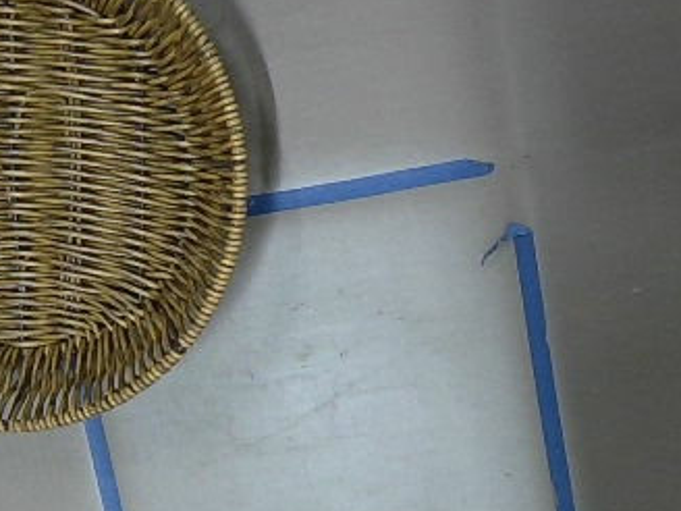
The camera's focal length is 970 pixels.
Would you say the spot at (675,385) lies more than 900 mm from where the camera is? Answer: no
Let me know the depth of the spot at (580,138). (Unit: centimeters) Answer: About 45.8 cm from the camera.
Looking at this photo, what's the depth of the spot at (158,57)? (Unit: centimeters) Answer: It's about 47.0 cm away.
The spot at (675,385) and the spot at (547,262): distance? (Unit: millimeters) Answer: I get 89 mm.
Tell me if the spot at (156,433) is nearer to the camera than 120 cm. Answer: yes
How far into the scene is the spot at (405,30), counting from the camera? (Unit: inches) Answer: Approximately 18.3 in.
